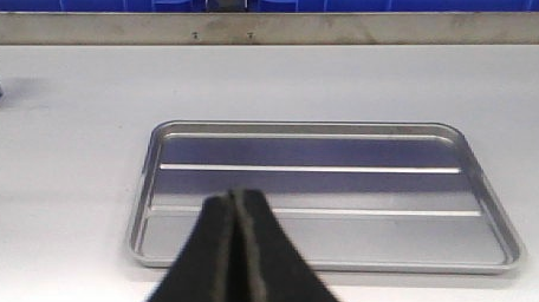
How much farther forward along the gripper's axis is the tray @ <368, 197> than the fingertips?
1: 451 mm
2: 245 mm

2

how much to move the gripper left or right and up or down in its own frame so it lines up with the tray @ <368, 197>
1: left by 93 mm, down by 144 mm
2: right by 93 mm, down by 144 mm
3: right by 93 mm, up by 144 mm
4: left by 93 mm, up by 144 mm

2

